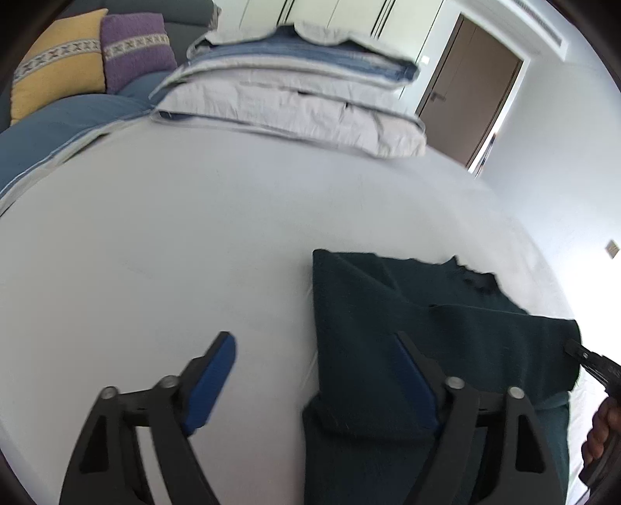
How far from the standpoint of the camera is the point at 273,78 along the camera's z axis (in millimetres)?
381

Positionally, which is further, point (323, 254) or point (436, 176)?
point (436, 176)

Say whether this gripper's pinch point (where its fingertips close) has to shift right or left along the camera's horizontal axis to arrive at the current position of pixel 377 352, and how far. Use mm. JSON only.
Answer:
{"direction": "right", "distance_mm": 47}

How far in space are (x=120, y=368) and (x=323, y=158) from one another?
41.7 centimetres

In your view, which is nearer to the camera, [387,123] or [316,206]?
[316,206]

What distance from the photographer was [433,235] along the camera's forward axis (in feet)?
1.073

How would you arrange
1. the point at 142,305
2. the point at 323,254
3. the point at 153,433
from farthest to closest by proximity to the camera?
the point at 323,254, the point at 142,305, the point at 153,433

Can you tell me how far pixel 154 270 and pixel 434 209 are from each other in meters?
0.446

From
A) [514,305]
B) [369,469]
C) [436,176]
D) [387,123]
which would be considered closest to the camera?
[369,469]

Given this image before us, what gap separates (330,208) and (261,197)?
85mm

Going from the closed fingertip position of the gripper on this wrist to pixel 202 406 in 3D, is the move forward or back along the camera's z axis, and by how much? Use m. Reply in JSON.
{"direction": "back", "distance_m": 0.063}

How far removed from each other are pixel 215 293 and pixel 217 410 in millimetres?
85

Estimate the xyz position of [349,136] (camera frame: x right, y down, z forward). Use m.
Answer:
(0.077, -0.266, 0.424)

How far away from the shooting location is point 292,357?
15.2cm

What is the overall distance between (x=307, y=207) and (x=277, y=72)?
36.6 cm

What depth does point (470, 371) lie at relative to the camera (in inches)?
6.26

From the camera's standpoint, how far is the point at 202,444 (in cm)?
9.6

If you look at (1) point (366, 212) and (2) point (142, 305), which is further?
(1) point (366, 212)

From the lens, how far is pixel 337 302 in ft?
0.586

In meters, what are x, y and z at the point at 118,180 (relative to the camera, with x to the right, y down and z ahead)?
(-0.247, -0.113, 0.216)

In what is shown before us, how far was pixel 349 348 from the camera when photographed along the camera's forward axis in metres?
0.154

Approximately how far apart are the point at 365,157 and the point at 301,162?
0.614 ft

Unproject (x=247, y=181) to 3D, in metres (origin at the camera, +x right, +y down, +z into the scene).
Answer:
(-0.081, -0.109, 0.278)

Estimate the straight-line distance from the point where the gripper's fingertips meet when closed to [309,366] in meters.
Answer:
0.037

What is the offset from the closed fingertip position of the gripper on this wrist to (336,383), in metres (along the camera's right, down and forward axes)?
(0.016, 0.038, 0.006)

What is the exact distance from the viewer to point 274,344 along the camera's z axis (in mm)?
154

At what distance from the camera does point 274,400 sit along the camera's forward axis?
5.07 inches
